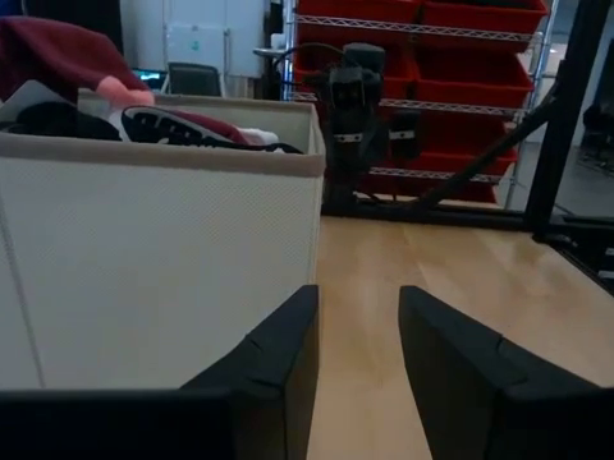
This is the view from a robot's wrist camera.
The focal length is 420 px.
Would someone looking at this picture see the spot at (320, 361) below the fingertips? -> yes
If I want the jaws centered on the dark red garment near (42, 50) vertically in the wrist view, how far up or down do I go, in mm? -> up by 77 mm
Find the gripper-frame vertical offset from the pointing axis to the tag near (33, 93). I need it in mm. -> up by 50 mm
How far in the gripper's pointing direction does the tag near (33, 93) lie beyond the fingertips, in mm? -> around 196 mm
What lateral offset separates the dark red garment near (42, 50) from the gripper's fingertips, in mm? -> left by 189 mm
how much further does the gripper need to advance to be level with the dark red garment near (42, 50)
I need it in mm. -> around 186 mm
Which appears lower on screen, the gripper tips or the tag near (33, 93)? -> the gripper tips
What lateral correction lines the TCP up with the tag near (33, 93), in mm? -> left by 208 mm
